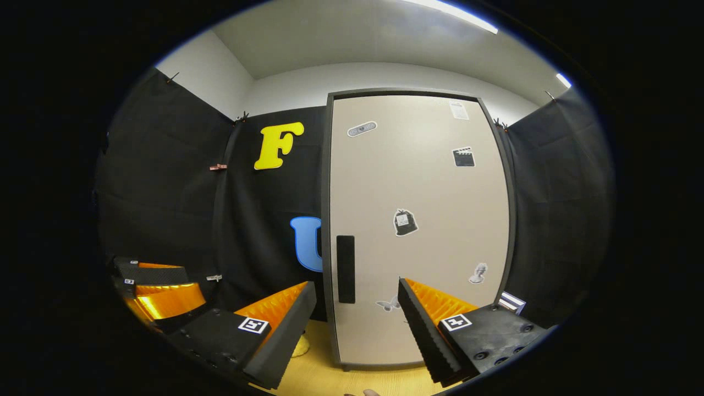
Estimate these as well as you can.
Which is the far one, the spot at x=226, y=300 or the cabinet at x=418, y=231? The spot at x=226, y=300 is deeper.
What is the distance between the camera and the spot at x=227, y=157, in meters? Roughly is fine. I'd estimate 0.88 m.
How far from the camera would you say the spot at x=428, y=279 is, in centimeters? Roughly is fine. It's 26 cm away.
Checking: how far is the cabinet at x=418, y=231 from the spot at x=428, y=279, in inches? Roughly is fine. ~4 in
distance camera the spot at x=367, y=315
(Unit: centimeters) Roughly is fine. About 27 cm from the camera.
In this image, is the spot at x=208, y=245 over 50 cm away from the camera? yes
